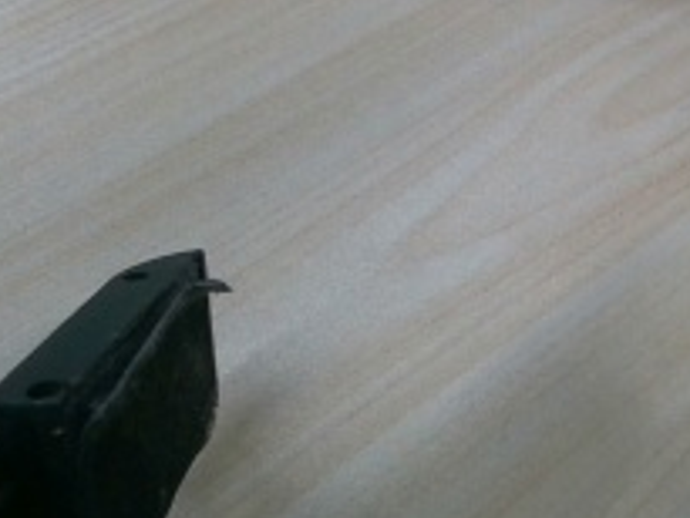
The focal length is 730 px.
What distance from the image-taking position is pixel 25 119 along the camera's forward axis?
5.44 inches

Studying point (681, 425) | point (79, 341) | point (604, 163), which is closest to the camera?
point (79, 341)

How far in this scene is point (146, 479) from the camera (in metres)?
0.077

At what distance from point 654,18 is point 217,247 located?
10.5cm

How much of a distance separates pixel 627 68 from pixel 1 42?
124 mm

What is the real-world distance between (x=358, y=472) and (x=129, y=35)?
0.311 ft

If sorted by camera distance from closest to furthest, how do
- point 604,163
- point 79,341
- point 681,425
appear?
point 79,341
point 681,425
point 604,163

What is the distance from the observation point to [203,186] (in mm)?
132

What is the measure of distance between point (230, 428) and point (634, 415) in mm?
64

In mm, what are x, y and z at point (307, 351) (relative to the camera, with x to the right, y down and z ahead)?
(-6, 15, 120)

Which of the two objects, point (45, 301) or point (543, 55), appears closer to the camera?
point (45, 301)

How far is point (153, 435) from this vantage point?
3.07 inches

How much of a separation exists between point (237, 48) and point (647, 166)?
83mm

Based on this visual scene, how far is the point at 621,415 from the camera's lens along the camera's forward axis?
0.379ft

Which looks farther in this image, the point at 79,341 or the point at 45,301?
the point at 45,301

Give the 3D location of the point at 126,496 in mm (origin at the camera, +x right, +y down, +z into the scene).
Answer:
(-20, 22, 72)

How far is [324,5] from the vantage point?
0.151m

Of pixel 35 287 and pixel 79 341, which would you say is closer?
pixel 79 341

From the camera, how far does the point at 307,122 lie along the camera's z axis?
13.9 centimetres

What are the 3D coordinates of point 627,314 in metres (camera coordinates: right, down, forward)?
(0.049, 0.010, 0.123)

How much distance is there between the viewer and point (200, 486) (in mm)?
111

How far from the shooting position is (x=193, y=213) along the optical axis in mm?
130

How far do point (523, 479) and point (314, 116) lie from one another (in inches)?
2.95
